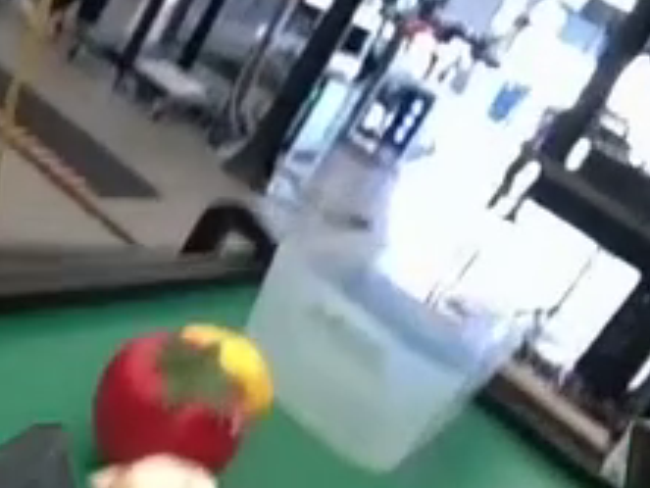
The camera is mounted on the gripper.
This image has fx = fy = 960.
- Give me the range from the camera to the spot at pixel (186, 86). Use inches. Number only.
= 189.7
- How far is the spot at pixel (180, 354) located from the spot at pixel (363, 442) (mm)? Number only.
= 178
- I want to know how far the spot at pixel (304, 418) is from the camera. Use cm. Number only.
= 56.9
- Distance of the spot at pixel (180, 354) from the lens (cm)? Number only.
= 41.6
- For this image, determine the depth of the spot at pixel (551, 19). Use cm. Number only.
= 449.6
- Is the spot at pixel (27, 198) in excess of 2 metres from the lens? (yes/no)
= yes
